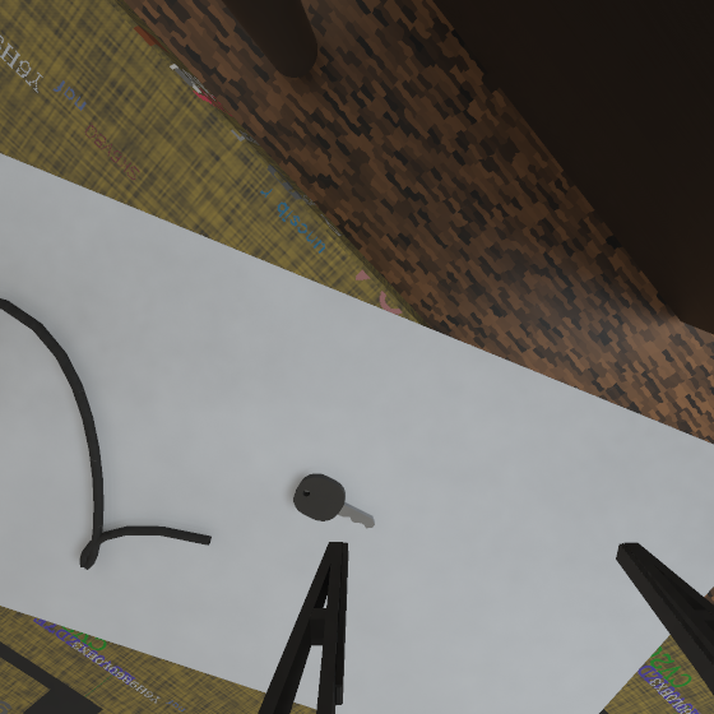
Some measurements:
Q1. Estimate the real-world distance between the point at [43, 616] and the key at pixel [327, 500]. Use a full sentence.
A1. The real-world distance between the point at [43, 616] and the key at pixel [327, 500] is approximately 21.6 cm.

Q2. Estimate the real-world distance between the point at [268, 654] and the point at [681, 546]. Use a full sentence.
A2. The real-world distance between the point at [268, 654] and the point at [681, 546] is approximately 26.1 cm.

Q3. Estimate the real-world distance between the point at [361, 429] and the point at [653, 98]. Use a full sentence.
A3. The real-world distance between the point at [361, 429] and the point at [653, 98] is approximately 52.0 cm.

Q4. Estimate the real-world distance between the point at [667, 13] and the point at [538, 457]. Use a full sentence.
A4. The real-world distance between the point at [667, 13] and the point at [538, 457] is approximately 42.5 cm.

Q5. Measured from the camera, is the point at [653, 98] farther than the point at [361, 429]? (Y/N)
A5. Y.

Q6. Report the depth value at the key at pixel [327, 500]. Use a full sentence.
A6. The camera's distance to the key at pixel [327, 500] comes out to 24.6 cm.

